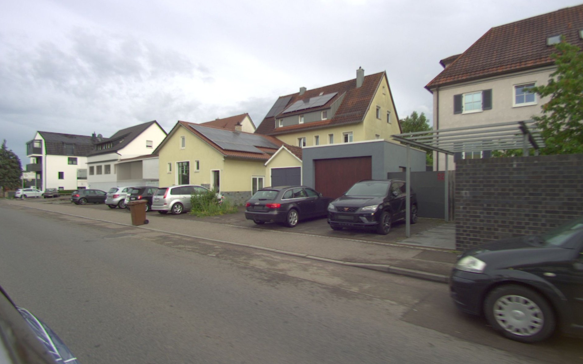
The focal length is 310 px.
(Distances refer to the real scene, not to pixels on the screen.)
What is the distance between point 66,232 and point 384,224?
1054 centimetres

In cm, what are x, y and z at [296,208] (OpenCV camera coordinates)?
(18, 93, 1106)

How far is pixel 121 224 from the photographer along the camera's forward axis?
1344 cm

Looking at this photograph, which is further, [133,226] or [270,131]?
[270,131]

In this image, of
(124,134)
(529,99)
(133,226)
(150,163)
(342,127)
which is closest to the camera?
(133,226)

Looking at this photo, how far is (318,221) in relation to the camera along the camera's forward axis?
38.0 ft

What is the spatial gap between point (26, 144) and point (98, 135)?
12419mm

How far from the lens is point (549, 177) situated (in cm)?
573

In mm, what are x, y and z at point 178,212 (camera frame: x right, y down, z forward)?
(-5988, 1578, 16101)

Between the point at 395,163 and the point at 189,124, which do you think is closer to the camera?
the point at 395,163

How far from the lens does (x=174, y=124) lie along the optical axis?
24.3m

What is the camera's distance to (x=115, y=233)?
10.4m

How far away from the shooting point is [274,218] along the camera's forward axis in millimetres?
10313

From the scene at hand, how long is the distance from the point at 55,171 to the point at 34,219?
52.3 metres

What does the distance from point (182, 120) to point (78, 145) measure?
49477mm

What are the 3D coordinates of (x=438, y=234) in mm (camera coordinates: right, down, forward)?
(4039, 1395, 8455)

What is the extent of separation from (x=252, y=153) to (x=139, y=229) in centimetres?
1214

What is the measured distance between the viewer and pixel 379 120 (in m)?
28.8

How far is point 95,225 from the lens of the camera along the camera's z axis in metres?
12.6

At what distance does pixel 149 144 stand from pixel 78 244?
46325mm

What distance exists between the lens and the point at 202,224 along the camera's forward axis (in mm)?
12041

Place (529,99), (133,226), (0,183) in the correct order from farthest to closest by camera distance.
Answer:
(0,183) > (529,99) > (133,226)

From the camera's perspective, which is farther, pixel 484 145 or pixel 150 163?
pixel 150 163
